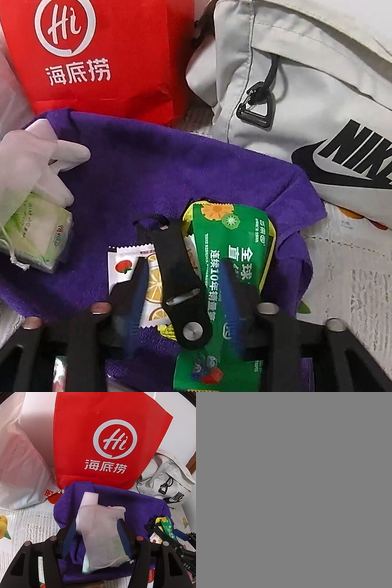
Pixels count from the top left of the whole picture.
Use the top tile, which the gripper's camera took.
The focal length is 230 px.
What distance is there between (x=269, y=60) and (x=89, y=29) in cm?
17.8

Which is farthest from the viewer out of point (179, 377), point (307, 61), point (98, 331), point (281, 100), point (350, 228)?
point (350, 228)

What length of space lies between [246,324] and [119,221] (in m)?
0.157

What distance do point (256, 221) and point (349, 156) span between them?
10.7 centimetres

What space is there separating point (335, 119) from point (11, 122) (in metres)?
0.416

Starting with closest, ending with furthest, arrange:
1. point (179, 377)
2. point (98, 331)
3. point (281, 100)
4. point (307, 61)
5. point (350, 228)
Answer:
point (98, 331) → point (179, 377) → point (307, 61) → point (281, 100) → point (350, 228)

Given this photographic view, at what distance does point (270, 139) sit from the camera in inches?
7.91

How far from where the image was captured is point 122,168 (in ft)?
0.788

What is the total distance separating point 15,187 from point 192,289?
0.572 feet

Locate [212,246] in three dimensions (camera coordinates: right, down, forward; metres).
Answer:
(0.010, 0.031, 0.144)

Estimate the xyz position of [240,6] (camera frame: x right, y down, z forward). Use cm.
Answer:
(3.9, -15.7, 14.5)

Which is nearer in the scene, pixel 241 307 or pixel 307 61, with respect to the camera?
pixel 241 307

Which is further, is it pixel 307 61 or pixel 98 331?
pixel 307 61

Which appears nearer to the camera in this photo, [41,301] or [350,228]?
[41,301]

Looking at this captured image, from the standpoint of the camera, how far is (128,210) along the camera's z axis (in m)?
0.208

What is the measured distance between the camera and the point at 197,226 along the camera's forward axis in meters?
0.156

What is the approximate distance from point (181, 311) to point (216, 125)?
7.08 inches

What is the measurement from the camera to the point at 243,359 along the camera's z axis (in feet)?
0.210

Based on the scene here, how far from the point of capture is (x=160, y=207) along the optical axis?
21.0 centimetres

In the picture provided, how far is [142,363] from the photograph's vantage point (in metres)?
0.117

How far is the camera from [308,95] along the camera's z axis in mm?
161

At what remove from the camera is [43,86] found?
0.781ft

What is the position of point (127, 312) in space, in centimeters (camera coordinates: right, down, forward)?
(-2.5, 4.2, 7.5)
